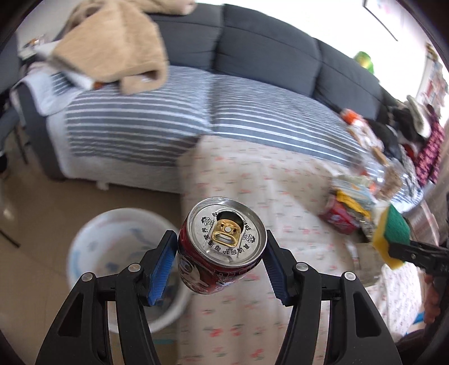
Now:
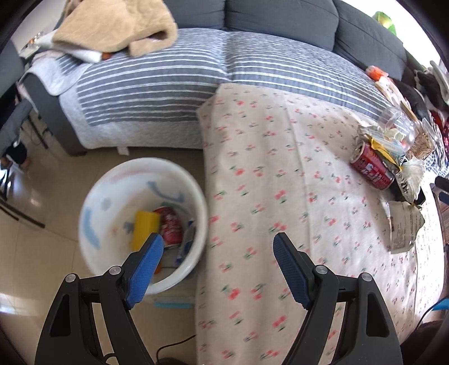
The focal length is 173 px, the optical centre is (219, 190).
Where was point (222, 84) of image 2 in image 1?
[204, 136]
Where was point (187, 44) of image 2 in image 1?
[175, 88]
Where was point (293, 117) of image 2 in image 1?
[268, 174]
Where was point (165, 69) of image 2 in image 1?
[152, 114]
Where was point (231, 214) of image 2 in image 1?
hidden
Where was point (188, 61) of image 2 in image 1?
[174, 109]
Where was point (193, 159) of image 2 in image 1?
[169, 203]
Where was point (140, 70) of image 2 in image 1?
[127, 110]
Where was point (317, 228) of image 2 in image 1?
hidden
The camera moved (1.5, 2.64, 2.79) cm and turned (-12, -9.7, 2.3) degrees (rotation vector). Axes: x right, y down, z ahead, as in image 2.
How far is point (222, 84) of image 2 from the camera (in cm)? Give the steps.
In image 1: (204, 136)
Lens distortion: too large to triangulate
Depth by eye ≈ 31.5 cm
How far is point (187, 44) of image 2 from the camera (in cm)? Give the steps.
In image 1: (175, 88)
Lens distortion: too large to triangulate
Depth by eye ≈ 33.9 cm
